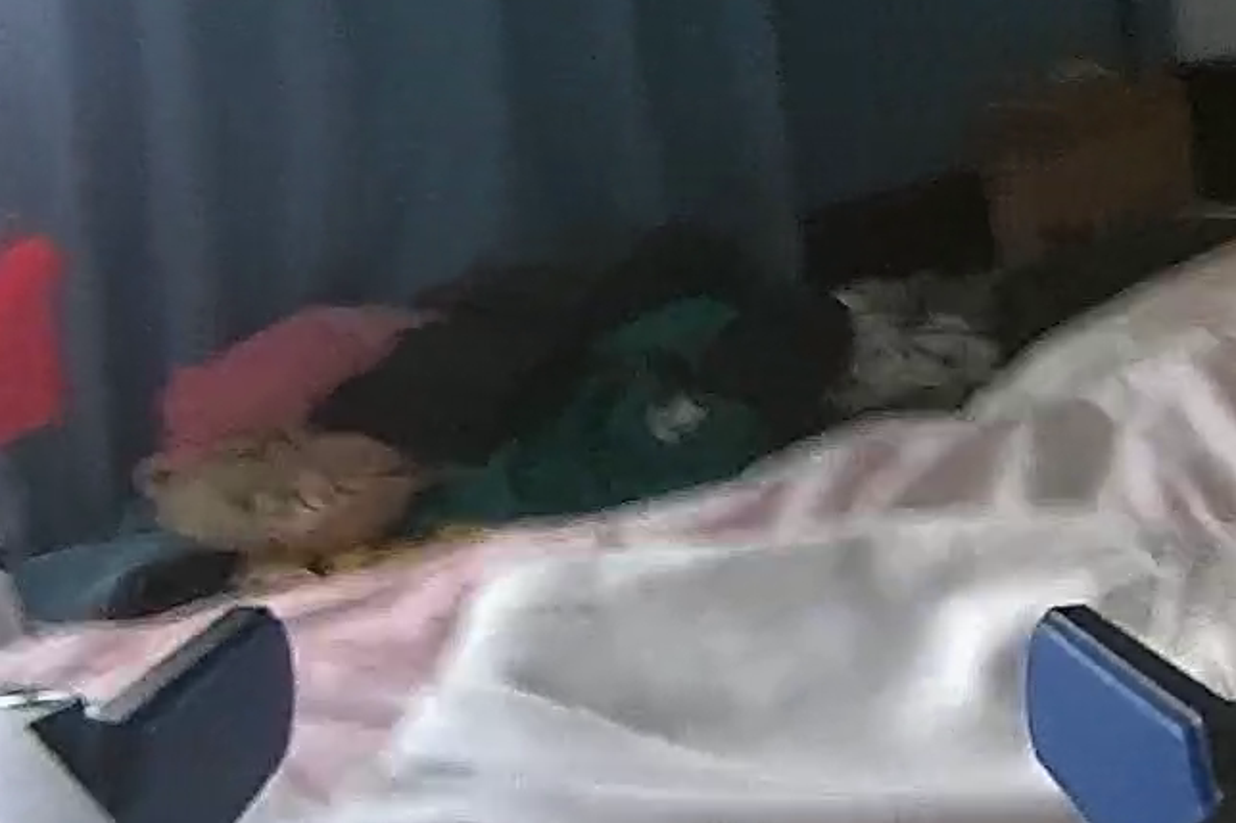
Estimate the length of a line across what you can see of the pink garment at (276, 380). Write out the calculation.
True size ~ 32.0 cm
Endpoints: (162, 438), (411, 313)
Size in the image = sqrt((411 - 162)**2 + (438 - 313)**2) = 279 px
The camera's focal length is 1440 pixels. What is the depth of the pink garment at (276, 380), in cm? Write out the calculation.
Depth = focal length * true size / size in the image = 1440 * 32.0 / 279 = 165.2 cm
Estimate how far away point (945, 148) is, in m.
1.886
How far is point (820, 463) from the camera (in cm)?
74.3
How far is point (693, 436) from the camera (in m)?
1.305
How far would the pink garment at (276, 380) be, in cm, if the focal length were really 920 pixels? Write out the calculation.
Depth = focal length * true size / size in the image = 920 * 32.0 / 279 = 105.5 cm
